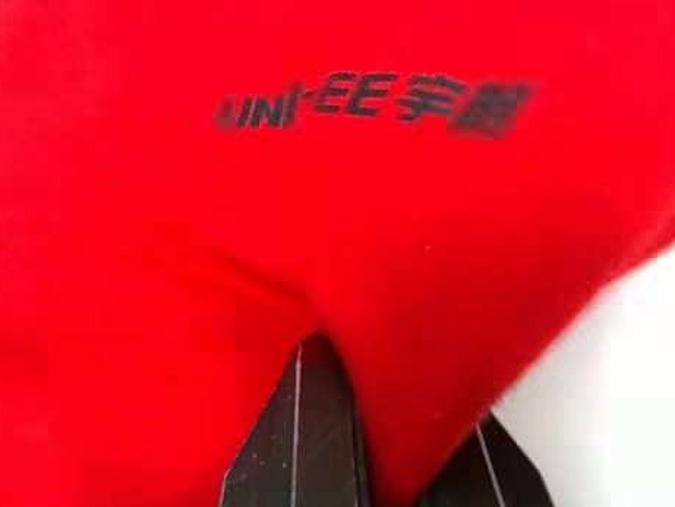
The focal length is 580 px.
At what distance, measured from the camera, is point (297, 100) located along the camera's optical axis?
0.356 feet

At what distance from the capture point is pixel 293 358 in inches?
2.83

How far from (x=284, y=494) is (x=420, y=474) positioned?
0.050 ft

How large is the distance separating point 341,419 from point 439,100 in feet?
0.167

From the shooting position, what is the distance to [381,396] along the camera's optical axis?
2.65 inches

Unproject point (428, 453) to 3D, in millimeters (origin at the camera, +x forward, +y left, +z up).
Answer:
(63, -10, -22)

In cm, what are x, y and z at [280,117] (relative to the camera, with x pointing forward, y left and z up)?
(11.0, 1.1, 2.6)

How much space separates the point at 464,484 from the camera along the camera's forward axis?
0.197ft

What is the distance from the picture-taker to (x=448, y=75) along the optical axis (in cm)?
9.1

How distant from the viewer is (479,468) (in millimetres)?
61

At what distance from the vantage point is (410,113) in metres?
0.090

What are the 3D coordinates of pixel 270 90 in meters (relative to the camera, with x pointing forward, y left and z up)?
(0.116, 0.014, 0.033)

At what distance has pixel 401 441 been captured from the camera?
64mm

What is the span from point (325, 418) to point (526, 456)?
23 millimetres

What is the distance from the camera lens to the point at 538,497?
0.198ft
